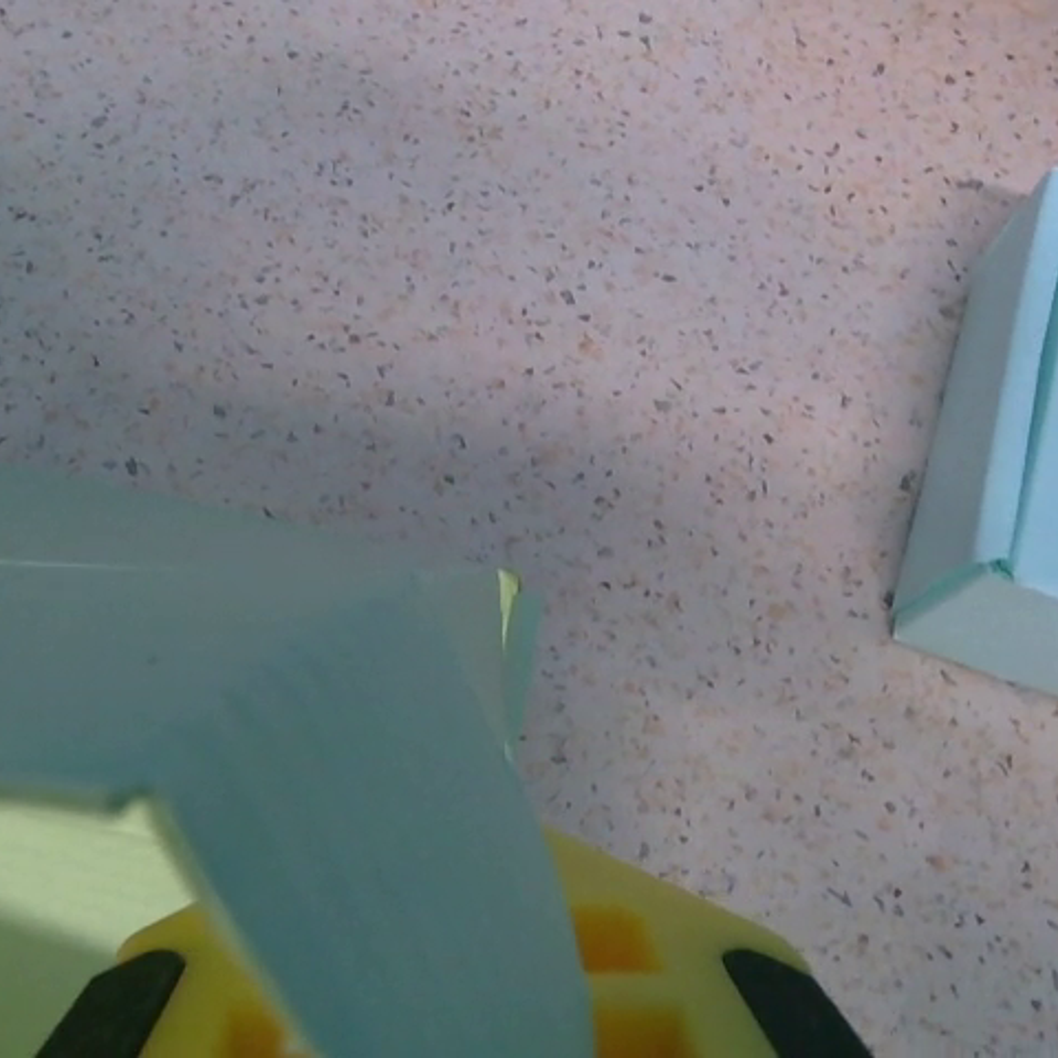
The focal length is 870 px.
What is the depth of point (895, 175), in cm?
24.3
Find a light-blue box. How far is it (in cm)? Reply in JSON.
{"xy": [1019, 578], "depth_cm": 16.2}
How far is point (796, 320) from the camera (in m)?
0.229
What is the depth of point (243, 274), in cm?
24.0
